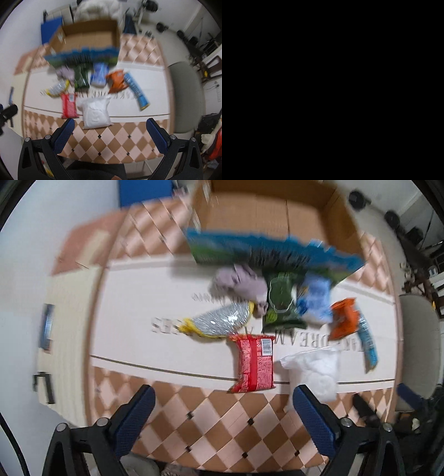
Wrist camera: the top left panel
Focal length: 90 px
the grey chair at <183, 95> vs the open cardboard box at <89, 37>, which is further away The open cardboard box.
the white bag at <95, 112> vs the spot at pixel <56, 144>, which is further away The white bag at <95, 112>.
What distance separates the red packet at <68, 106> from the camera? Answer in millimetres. 254 millimeters.
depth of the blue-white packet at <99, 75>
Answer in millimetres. 267 millimeters.
